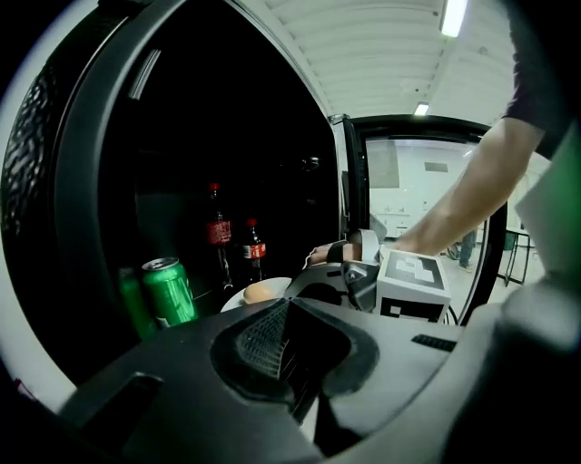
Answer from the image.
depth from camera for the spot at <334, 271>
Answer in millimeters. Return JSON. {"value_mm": 138}
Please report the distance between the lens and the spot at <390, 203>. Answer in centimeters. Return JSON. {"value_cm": 320.2}
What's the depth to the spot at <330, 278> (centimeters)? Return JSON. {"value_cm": 13.9}
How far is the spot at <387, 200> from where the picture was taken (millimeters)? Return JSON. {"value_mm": 3245}
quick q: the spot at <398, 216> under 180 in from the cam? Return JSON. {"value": true}
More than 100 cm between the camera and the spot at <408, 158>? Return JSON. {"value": true}
